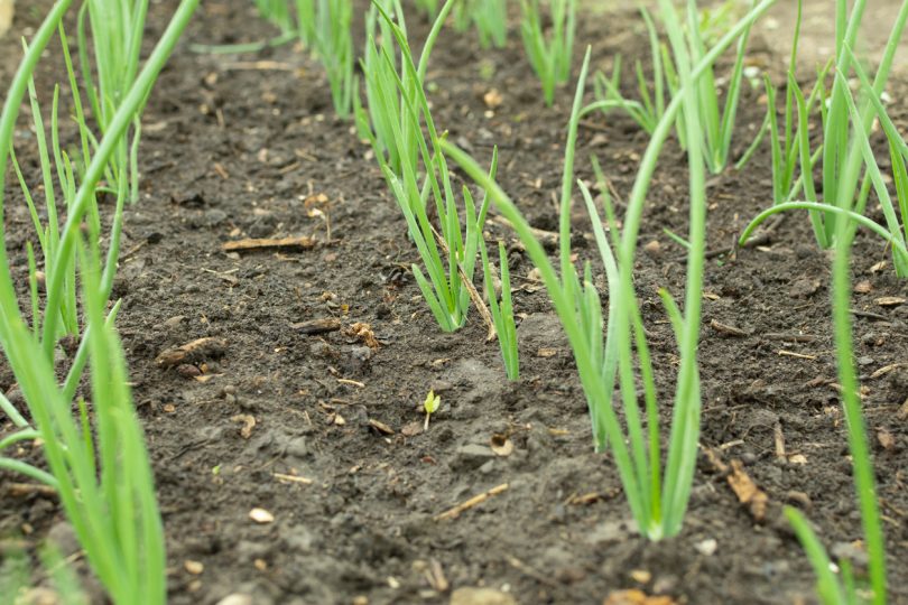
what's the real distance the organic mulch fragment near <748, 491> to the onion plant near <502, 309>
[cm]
18.5
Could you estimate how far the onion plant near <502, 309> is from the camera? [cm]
90.4
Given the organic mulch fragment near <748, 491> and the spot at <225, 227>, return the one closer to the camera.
organic mulch fragment near <748, 491>
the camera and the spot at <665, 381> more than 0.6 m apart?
Yes
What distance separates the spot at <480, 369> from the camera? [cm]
95.6
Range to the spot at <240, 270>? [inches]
43.3
